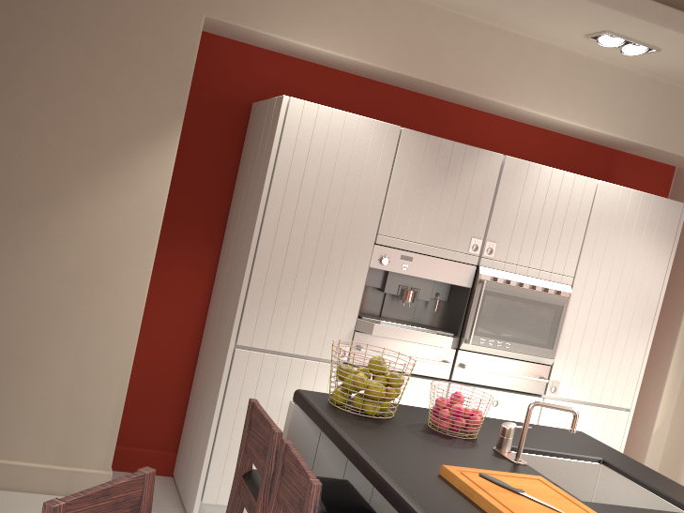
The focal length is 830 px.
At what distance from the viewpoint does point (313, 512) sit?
2269 mm

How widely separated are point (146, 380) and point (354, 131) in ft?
6.24

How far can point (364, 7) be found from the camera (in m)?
4.55

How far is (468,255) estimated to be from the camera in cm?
459

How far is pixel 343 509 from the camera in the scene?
9.31 ft

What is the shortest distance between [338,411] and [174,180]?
2141 millimetres

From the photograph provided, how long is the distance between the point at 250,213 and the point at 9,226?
47.1 inches

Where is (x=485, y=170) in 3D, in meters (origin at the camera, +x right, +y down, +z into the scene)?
(0.78, -0.47, 4.56)

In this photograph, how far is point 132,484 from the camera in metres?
2.00

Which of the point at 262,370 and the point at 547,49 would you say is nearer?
the point at 262,370

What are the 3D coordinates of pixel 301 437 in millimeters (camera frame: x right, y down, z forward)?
(-163, 731, 3335)

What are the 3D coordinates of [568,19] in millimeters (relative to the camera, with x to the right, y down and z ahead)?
(1176, -1234, 4396)

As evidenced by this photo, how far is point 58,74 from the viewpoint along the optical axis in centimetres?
409

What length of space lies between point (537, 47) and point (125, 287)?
107 inches

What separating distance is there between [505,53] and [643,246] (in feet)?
4.56

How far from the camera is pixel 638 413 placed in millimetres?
5686

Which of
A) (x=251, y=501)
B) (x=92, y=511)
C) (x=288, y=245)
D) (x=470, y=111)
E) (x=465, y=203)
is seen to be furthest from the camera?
(x=470, y=111)

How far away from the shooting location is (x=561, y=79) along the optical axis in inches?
196

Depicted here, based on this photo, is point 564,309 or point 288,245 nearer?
point 288,245

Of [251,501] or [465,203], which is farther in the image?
[465,203]

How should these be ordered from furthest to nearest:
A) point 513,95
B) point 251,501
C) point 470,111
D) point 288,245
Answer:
1. point 470,111
2. point 513,95
3. point 288,245
4. point 251,501

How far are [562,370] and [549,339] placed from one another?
0.76 ft

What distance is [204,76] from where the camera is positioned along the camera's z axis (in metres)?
4.74
